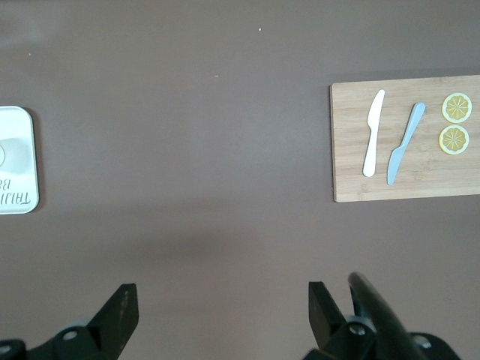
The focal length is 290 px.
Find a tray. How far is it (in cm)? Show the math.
Location: (16, 197)
Edge pixels: (19, 107), (19, 213)
Apparent size = 213 - 107 = 106 px
Physical size ~ 22.0 cm
Depth = focal length * physical size / apparent size = 290 * 22.0 / 106 = 60.2 cm
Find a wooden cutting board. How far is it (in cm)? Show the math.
Location: (431, 169)
Edge pixels: (404, 80), (410, 197)
Apparent size = sqrt((410 - 404)**2 + (197 - 80)**2) = 117 px
Physical size ~ 23.6 cm
Depth = focal length * physical size / apparent size = 290 * 23.6 / 117 = 58.5 cm
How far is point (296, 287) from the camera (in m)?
0.611
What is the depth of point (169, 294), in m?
0.616
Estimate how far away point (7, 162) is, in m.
0.602
